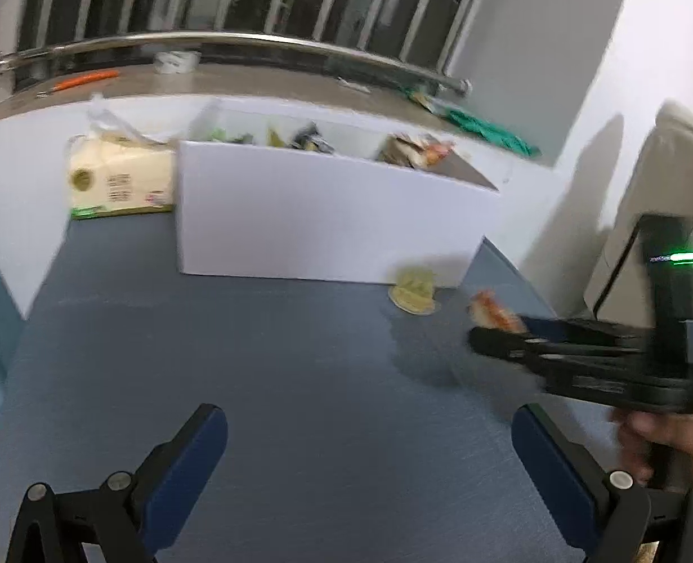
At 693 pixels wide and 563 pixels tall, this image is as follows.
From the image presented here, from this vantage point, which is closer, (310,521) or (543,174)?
(310,521)

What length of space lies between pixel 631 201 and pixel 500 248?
36.3 cm

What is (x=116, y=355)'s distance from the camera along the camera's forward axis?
0.666 feet

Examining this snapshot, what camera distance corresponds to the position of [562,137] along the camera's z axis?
64.4cm

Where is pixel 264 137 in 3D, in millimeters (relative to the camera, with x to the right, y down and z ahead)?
(-107, -186, 410)

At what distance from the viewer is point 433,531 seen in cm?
16.2

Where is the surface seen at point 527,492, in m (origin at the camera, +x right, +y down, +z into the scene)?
(0.129, 0.151, 0.191)

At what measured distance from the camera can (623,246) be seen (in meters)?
0.64

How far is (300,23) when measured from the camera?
0.71 meters

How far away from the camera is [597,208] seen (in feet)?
2.73

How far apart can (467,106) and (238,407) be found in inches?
41.37

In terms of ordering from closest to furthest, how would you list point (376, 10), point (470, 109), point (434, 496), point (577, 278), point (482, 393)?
point (434, 496)
point (482, 393)
point (376, 10)
point (470, 109)
point (577, 278)

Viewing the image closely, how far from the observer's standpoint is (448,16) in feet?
2.75

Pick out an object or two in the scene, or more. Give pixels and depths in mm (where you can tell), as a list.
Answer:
- orange packet [490, 306]
- yellow tissue pack [120, 177]: 300 mm
- steel rail [231, 38]: 655 mm
- jelly cup [415, 291]: 321 mm
- white box [321, 219]: 280 mm

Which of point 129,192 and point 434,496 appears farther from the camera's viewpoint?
point 129,192

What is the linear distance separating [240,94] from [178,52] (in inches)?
12.02

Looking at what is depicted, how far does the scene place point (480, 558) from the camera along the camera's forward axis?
0.488 feet

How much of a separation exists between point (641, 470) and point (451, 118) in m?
0.74
